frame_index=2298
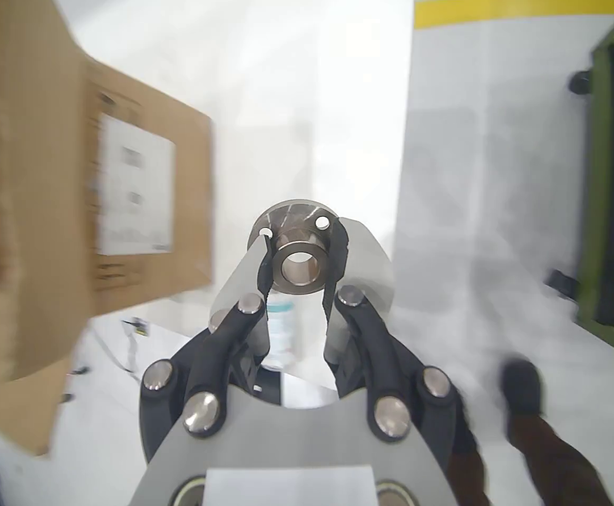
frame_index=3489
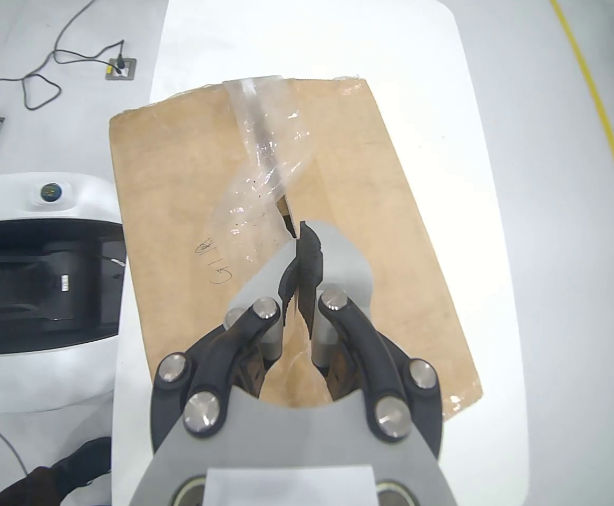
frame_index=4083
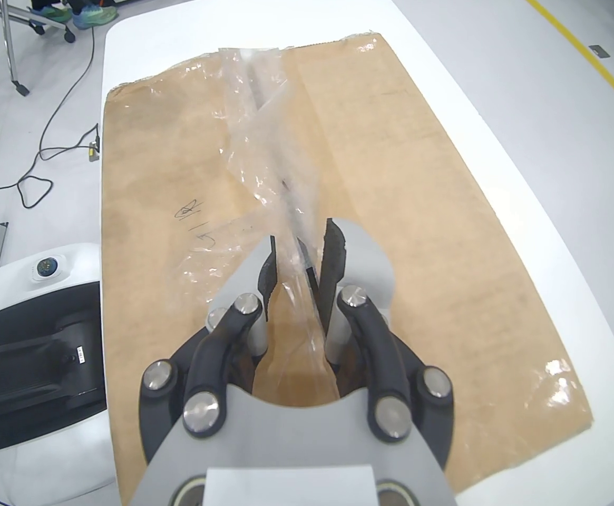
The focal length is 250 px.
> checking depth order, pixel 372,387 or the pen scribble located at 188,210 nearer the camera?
pixel 372,387
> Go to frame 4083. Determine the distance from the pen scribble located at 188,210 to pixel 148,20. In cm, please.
59.9 cm
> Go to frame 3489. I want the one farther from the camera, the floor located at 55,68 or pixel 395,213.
the floor located at 55,68
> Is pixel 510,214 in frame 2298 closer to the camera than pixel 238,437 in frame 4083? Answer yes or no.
no
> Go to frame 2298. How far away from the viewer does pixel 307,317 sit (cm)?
30.0 cm
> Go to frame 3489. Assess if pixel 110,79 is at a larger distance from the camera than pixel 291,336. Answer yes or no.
yes
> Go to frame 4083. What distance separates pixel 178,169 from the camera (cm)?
16.3 cm
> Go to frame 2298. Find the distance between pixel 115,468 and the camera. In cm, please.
159.4 cm
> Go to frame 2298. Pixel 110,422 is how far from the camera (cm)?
155.9 cm
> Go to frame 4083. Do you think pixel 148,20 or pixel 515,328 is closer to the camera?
pixel 515,328
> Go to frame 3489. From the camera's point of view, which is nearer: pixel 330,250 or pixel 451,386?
pixel 330,250
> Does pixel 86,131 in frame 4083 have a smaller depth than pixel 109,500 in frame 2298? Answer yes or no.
yes
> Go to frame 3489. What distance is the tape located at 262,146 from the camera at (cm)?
20.9 cm
